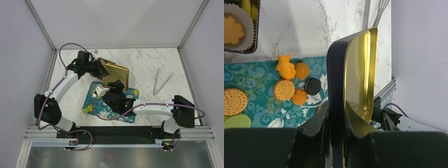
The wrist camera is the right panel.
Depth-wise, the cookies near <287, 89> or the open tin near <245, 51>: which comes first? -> the open tin
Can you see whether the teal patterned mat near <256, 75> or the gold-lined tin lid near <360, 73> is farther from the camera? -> the teal patterned mat
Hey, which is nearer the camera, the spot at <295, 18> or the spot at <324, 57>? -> the spot at <295, 18>
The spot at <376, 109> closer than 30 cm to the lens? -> no
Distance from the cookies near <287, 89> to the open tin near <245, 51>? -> ~11.9 cm
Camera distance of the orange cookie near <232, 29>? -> ~21.5 cm
